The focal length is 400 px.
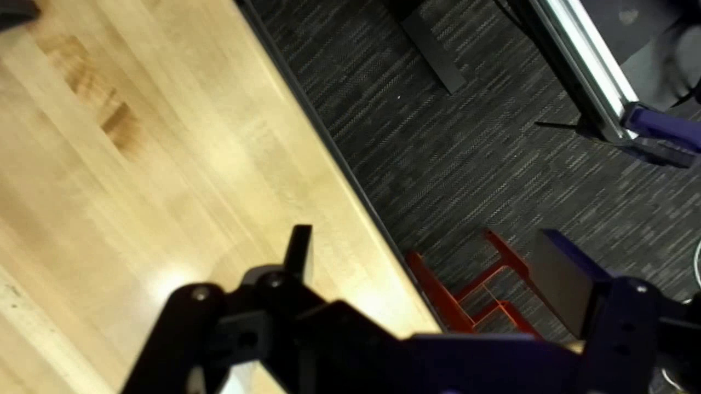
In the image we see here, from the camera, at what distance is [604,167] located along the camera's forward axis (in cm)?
137.8

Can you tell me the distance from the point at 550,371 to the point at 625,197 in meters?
1.612

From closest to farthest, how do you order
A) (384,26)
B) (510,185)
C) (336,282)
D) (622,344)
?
(622,344), (336,282), (384,26), (510,185)

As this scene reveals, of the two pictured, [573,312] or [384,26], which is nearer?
[573,312]

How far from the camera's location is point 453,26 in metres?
1.230

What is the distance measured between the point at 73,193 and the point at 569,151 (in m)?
1.422

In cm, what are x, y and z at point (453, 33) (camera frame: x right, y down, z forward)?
(31.6, -50.4, 123.5)

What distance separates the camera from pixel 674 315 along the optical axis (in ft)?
0.363

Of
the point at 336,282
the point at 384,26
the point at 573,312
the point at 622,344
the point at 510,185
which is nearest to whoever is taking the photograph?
the point at 622,344

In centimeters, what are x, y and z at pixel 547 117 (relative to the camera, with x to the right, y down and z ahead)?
(64.6, -26.3, 132.2)

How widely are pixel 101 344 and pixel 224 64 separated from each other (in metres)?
0.250

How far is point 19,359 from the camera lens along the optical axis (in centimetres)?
33.2

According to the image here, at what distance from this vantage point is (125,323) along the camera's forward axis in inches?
13.03

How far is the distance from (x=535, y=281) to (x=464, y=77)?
3.991 feet

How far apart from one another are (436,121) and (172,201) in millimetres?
1088

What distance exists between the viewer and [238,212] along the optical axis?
31.9 centimetres

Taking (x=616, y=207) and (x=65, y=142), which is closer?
(x=65, y=142)

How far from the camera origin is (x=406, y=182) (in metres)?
1.326

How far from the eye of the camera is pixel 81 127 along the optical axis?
0.298 m

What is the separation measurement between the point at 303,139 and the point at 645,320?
253mm

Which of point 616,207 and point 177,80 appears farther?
point 616,207

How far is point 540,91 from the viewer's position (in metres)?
1.300

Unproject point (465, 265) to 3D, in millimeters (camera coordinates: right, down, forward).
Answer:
(400, 239, 1405)
